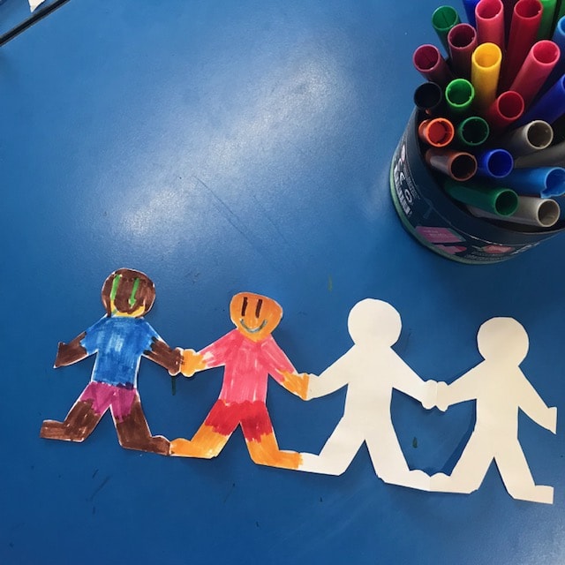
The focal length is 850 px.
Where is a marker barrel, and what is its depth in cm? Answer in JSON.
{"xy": [484, 197], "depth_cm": 35.3}
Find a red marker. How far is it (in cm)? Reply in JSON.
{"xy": [536, 70], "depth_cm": 34.1}
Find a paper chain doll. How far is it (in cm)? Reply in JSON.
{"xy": [348, 372], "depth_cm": 43.6}
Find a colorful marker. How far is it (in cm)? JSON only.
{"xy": [527, 212], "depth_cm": 35.0}
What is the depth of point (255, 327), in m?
0.438
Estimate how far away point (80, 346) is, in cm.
43.9
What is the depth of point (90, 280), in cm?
44.7
